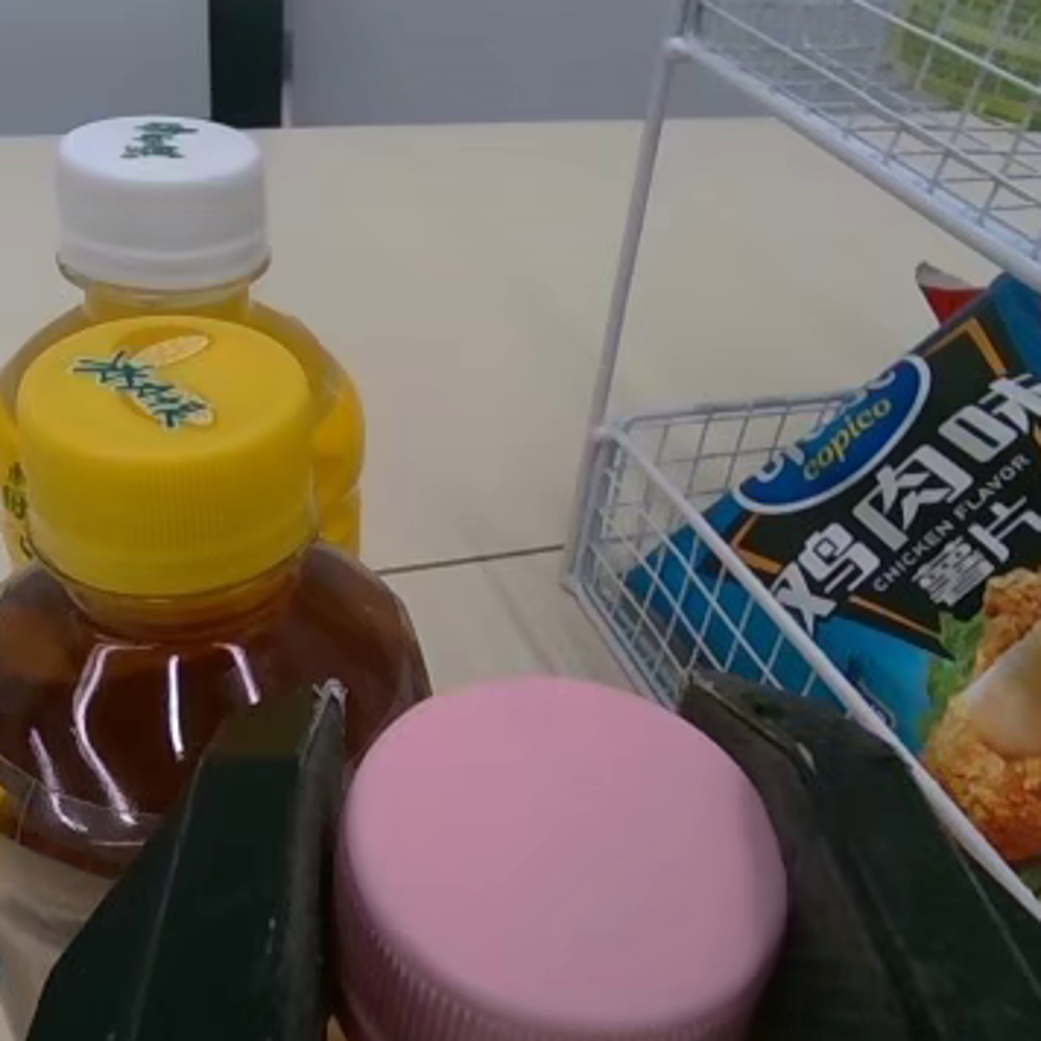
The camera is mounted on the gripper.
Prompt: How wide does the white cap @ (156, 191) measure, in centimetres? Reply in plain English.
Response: The width across the white cap @ (156, 191) works out to 2.9 centimetres.

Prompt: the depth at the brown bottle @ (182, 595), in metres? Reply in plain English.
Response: In this image, the depth of the brown bottle @ (182, 595) is roughly 0.110 metres.

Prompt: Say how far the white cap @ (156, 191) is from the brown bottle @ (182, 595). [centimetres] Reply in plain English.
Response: Between the white cap @ (156, 191) and the brown bottle @ (182, 595), the distance is 7.2 centimetres.

